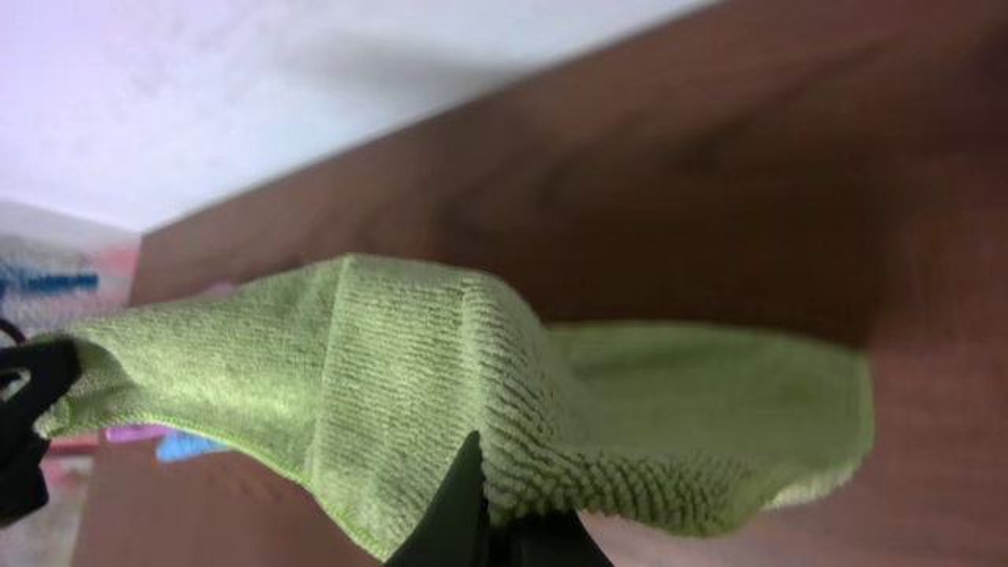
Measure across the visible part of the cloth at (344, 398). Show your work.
Physical size ≈ 32.3 cm
Opposite edges: (78, 348), (827, 491)
Apparent size = √((827 - 78)² + (491 - 348)²) = 763 px
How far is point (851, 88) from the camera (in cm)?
25.9
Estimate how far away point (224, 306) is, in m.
0.19
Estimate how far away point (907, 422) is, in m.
0.22
